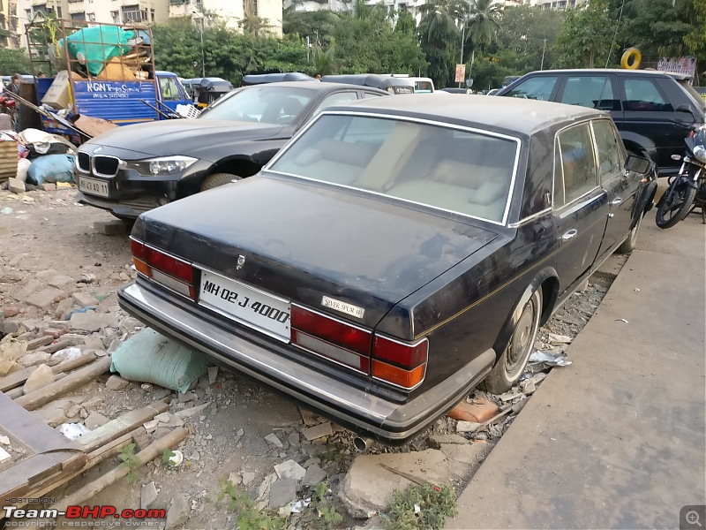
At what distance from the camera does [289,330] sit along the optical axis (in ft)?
7.45

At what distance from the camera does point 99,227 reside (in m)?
5.73

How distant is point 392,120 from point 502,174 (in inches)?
31.8

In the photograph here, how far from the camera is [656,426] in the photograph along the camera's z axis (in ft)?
9.86

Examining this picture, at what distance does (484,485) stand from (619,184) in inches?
112

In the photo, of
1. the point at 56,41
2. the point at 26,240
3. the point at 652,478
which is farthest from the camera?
the point at 56,41

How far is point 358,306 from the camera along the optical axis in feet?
6.66

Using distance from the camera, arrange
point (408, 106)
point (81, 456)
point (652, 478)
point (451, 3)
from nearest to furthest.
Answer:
point (81, 456), point (652, 478), point (408, 106), point (451, 3)

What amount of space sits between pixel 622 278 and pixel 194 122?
476 centimetres

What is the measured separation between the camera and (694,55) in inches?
816

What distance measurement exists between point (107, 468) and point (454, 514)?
5.31 ft

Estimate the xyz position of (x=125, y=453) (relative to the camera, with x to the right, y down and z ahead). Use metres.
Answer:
(-1.05, 0.87, 2.40)

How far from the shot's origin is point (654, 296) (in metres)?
4.89

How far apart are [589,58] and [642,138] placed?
71.1 ft

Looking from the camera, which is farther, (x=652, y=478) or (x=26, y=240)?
(x=26, y=240)

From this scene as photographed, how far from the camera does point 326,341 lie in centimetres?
215

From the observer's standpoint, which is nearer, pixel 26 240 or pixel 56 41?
pixel 26 240

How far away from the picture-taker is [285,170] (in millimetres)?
3350

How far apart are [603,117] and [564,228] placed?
1.67 m

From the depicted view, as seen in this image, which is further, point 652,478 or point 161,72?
point 161,72

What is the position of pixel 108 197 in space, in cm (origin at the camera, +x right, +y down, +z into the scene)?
(-226, -63, 483)

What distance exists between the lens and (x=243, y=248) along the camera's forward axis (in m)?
2.35

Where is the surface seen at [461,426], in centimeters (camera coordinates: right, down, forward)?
(62, 91, 296)
